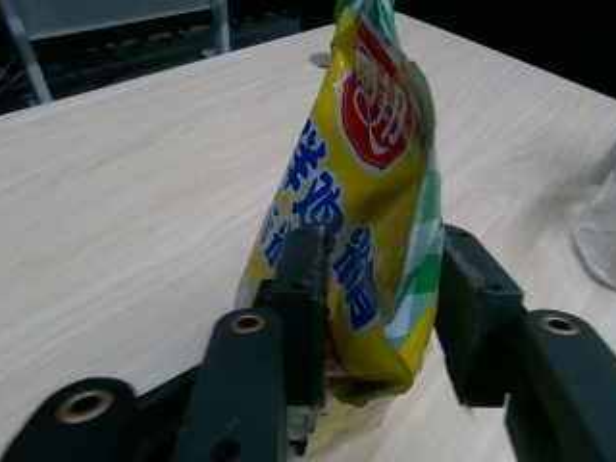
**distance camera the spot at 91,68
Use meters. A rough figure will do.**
About 1.91 meters.

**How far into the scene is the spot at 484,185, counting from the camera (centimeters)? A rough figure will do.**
About 37 centimeters.

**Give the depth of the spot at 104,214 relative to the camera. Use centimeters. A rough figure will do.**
About 31 centimeters.

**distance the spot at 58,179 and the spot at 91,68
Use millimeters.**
About 1870 millimeters.

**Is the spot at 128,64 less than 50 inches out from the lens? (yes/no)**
No.

